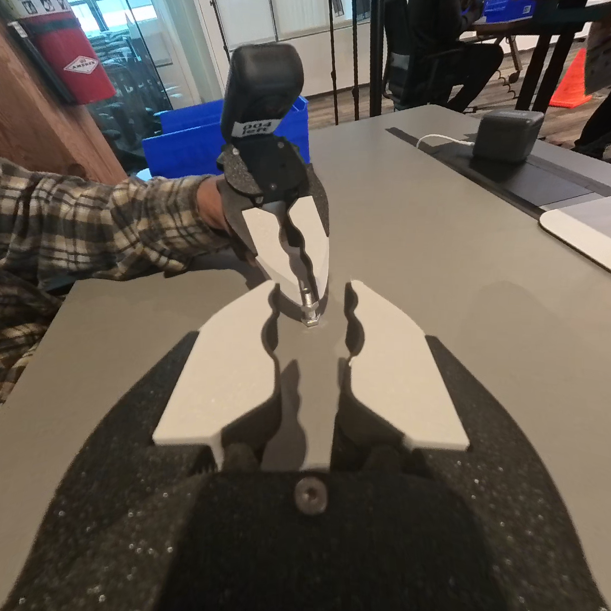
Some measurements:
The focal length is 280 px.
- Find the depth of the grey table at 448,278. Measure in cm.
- 28.0 centimeters
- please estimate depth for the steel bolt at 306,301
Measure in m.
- 0.244 meters
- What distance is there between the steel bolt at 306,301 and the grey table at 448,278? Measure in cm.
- 15.2 centimeters
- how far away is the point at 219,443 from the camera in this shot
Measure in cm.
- 6.3 centimeters
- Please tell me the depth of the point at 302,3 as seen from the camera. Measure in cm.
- 374.4 centimeters
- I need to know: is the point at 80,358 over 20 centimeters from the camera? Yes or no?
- yes
